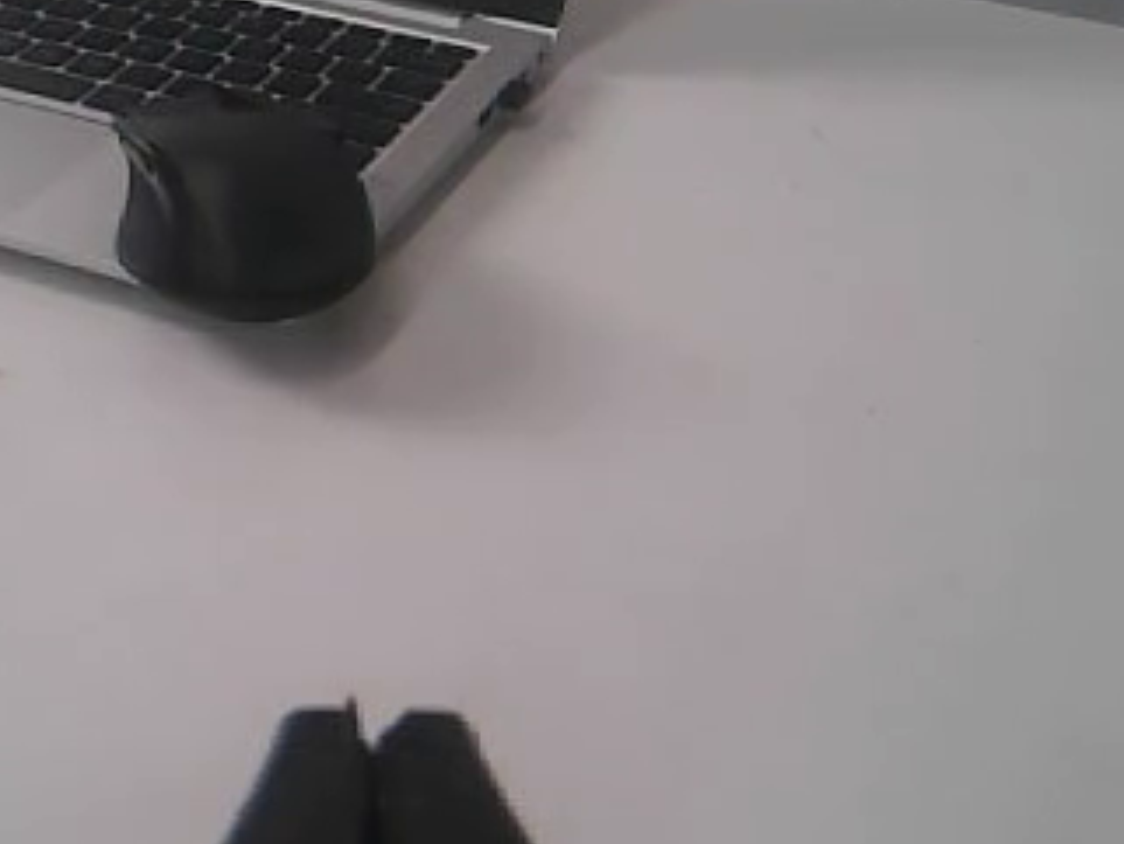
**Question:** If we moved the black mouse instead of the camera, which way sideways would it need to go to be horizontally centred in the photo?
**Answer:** right

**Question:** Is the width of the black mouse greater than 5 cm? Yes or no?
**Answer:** yes

